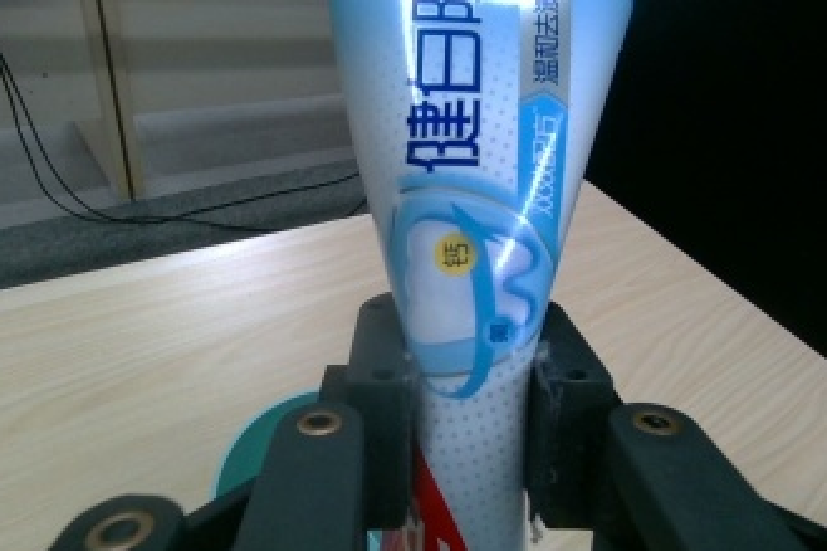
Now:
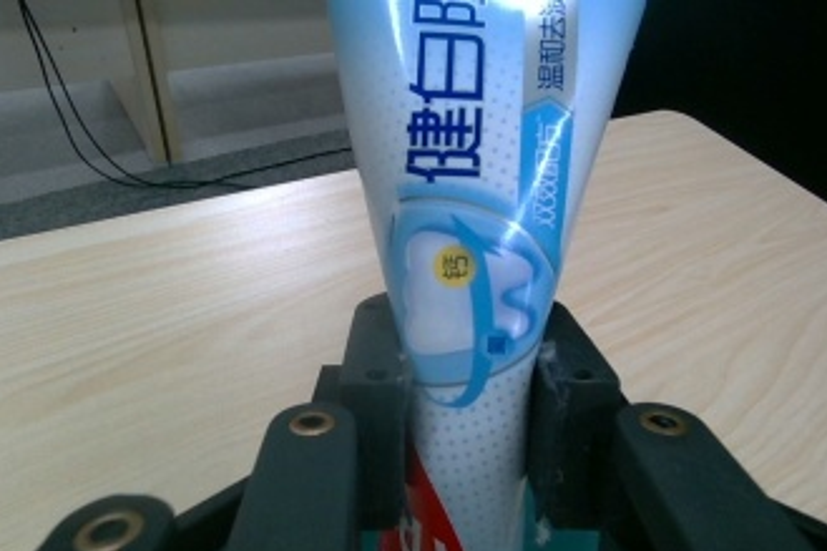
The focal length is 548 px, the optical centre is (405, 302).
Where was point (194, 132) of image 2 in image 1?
[157, 169]
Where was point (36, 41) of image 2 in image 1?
[8, 85]
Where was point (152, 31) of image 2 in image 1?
[120, 77]
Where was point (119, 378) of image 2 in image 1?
[121, 393]
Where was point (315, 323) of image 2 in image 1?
[272, 350]
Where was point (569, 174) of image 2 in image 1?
moved
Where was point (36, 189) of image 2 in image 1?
out of view
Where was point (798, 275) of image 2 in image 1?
[652, 312]
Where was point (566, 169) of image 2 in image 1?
moved
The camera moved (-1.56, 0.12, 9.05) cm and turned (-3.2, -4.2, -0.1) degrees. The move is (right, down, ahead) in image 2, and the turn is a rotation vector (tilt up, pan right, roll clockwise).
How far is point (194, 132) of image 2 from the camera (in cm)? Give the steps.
Same point in image 1: (157, 169)
Lens distortion: small
With the camera's turn undone = (157, 169) rotated by (3.2, 4.2, 0.1) degrees = (201, 140)
Parallax in y = 140 − 132 = 8 px, too small to triangulate
Depth ≈ 154.5 cm
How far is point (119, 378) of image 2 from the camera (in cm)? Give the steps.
Same point in image 1: (121, 393)
Lens distortion: small
With the camera's turn undone = (121, 393) rotated by (3.2, 4.2, 0.1) degrees = (172, 359)
Parallax in x = 172 − 119 = 53 px
Pixels from centre = 172 − 405 = -233 px
Depth = (focal length × move right − pixels from centre × move ahead) ÷ parallax = (548 × (-1.56) − (-233) × 9.05) ÷ 53 = (-854.88 − (-2108.65)) ÷ 53 = 1253.77 ÷ 53 = 23.7 cm
